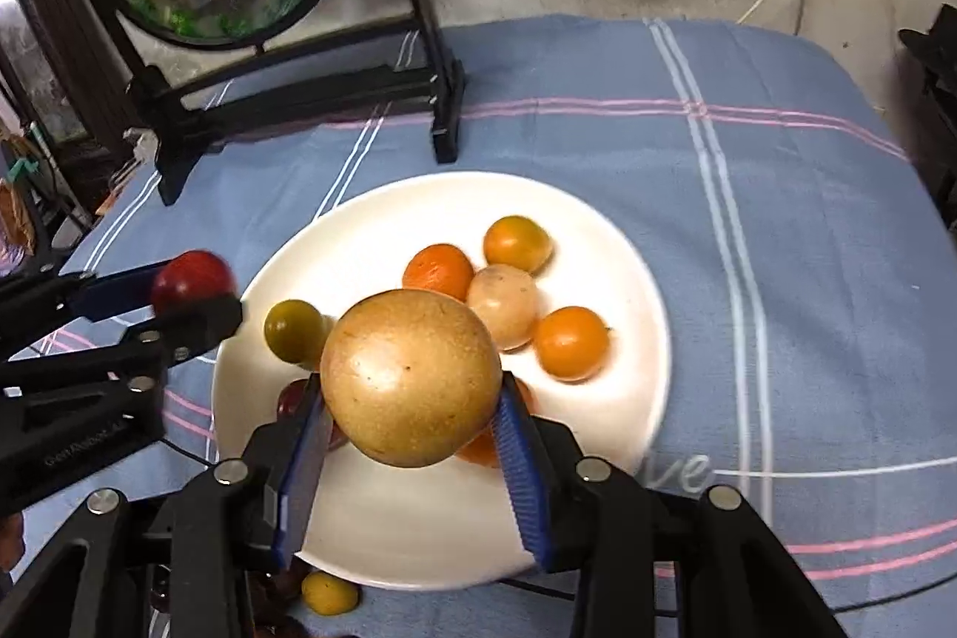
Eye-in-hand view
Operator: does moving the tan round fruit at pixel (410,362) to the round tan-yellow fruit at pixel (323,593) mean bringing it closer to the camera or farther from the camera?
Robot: farther
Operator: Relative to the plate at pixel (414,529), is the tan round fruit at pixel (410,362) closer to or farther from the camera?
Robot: closer
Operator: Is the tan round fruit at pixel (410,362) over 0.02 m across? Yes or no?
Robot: Yes.
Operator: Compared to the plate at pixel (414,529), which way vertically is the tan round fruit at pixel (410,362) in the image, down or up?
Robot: up
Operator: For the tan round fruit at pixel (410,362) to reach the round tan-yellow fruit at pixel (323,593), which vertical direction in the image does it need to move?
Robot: down
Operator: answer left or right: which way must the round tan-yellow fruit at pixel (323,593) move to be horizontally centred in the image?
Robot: right
